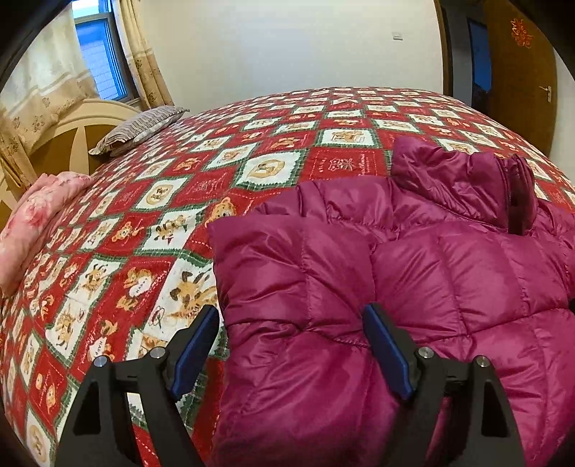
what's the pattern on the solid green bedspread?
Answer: It's not solid green; it's mostly red and white with floral squares.
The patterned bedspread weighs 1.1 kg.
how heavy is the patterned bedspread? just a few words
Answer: 1.1 kg
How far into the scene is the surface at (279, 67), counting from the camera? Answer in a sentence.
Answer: I'd estimate 1412 mm.
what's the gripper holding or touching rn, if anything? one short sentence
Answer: The gripper fingers are touching the dark magenta padded fabric.
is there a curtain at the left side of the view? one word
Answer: Yes
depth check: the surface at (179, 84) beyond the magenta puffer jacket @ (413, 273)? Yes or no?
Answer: Yes
